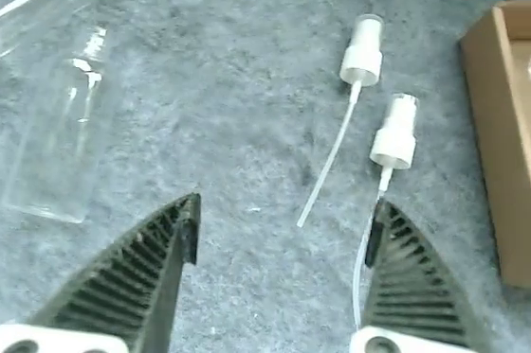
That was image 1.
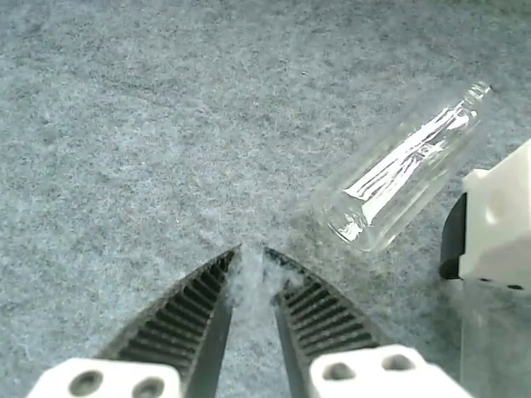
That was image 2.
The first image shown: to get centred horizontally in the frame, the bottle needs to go right.
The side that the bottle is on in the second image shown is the right.
